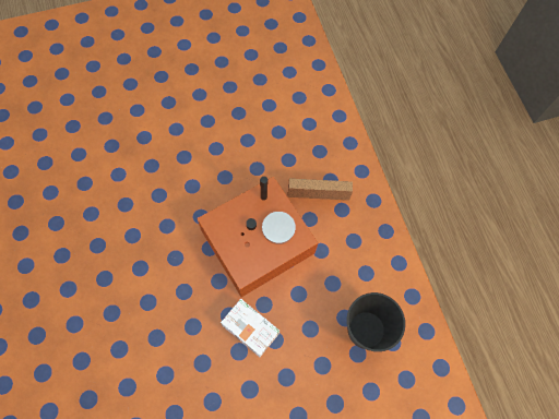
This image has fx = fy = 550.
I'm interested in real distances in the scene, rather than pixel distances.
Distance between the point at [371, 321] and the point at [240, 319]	20 centimetres
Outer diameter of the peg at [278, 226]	5 centimetres
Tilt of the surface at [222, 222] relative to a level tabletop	0°
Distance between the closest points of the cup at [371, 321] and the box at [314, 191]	18 centimetres
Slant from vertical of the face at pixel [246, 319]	90°
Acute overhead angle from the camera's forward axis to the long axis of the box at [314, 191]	88°
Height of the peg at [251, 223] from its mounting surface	1 centimetre
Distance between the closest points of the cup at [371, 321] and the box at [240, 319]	10 centimetres
